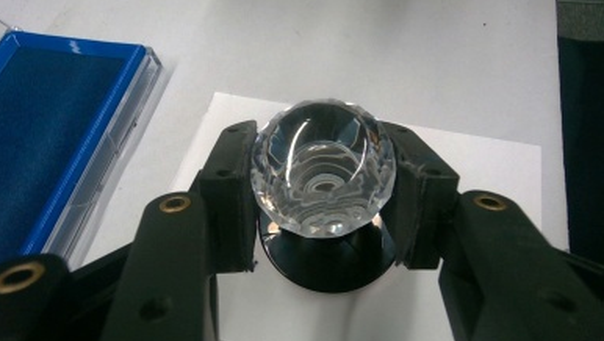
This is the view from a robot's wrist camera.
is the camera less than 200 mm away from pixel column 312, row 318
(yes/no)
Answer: Yes.
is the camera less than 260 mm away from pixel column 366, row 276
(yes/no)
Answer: Yes.
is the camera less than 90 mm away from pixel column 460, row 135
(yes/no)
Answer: No.
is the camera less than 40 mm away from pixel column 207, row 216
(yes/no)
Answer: No.
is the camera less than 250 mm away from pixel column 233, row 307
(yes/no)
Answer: Yes.
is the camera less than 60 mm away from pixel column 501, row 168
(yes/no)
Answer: No.
